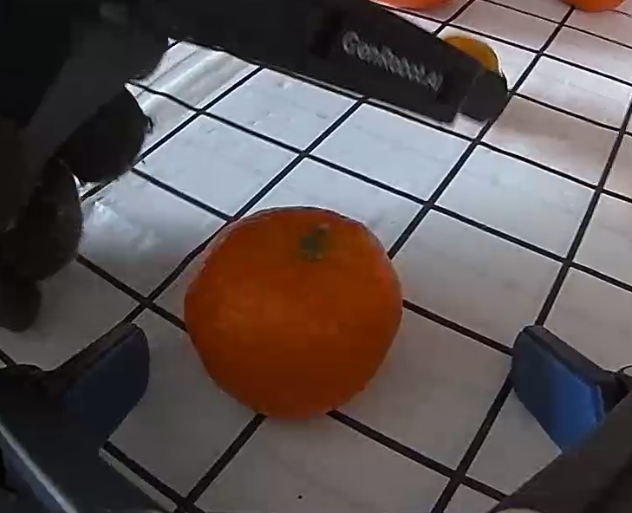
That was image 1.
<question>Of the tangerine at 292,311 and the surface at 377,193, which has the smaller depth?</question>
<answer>Closer: the tangerine at 292,311</answer>
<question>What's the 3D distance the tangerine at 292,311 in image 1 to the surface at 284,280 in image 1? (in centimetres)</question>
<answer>About 0.7cm.</answer>
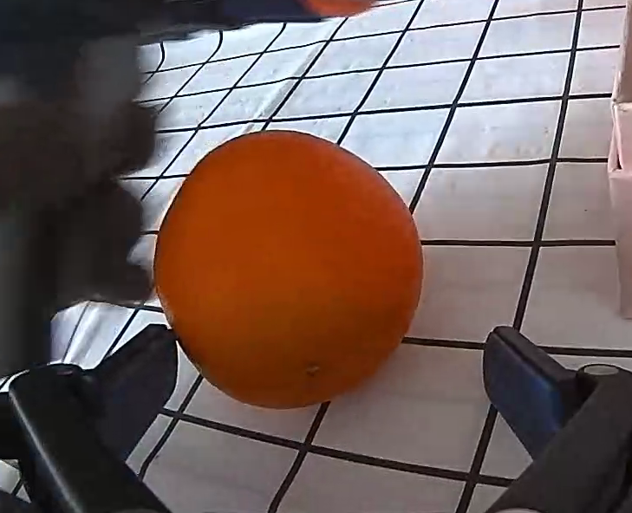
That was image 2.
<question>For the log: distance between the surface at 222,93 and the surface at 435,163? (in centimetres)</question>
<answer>That's roughly 16.9cm.</answer>
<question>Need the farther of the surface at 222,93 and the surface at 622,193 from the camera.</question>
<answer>The farther one is the surface at 222,93.</answer>
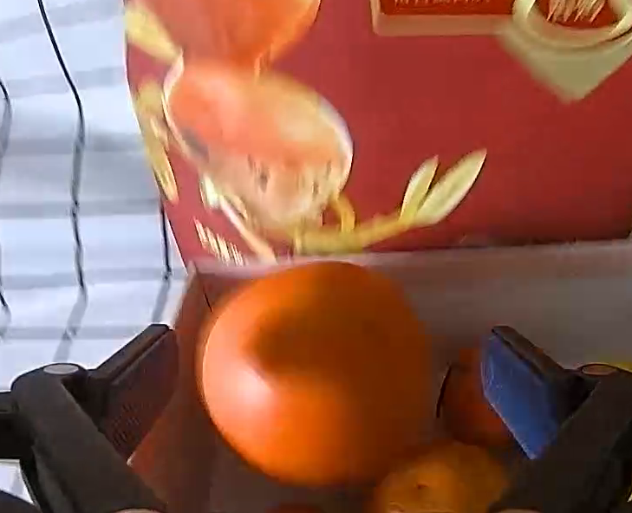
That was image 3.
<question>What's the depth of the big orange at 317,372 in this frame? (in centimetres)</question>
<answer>I'd estimate 17.5cm.</answer>
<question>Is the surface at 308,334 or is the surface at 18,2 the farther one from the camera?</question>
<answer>I'd go with the surface at 18,2.</answer>
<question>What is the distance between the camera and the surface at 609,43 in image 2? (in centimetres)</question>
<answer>25.5cm from the camera.</answer>
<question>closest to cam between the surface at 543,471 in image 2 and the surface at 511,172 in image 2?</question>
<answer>Looks like the surface at 543,471 in image 2.</answer>
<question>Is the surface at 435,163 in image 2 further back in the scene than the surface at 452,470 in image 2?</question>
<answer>yes</answer>
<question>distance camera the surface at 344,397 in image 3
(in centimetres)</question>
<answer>Somewhere near 17.6cm.</answer>
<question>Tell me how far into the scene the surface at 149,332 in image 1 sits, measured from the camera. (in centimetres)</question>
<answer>Around 17.3cm.</answer>
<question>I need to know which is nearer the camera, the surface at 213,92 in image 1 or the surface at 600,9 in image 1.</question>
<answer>It looks like the surface at 213,92 in image 1 is nearer.</answer>
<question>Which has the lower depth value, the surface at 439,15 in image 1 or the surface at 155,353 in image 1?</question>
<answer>The surface at 155,353 in image 1 is nearer the lens.</answer>
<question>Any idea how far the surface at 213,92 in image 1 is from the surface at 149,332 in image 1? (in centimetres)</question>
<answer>Best guess: 11.7cm.</answer>
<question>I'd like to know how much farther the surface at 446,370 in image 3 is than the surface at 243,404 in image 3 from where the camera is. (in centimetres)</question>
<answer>Looks like 7.1cm.</answer>
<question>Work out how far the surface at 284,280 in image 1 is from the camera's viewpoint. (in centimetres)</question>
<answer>It's roughly 13.4cm from the lens.</answer>
